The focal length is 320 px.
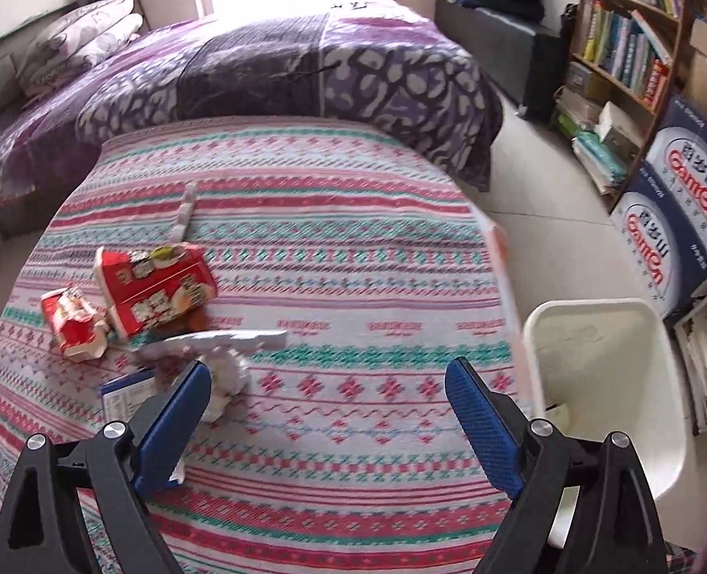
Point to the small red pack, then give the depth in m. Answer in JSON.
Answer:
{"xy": [70, 321], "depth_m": 0.190}

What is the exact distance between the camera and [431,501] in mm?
170

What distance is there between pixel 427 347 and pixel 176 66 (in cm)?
64.0

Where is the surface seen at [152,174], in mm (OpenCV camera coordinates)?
(-268, -151, 342)

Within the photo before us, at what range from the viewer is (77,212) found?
0.323 m

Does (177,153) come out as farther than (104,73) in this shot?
No

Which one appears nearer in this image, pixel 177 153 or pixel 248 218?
pixel 248 218

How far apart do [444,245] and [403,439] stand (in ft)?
0.573

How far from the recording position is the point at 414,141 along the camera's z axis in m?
0.482

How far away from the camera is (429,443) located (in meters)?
0.193

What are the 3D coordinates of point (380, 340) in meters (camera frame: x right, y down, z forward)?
(0.020, 0.040, 0.235)

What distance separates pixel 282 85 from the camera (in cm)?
42.7

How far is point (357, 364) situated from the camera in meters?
0.226

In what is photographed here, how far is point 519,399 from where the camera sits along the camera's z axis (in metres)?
0.205

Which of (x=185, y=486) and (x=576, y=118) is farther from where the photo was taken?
(x=576, y=118)

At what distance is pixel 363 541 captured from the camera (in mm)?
155

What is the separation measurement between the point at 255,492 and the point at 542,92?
1361mm

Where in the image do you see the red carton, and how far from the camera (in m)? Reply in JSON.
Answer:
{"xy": [155, 288], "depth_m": 0.197}

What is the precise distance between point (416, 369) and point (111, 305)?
0.745 feet
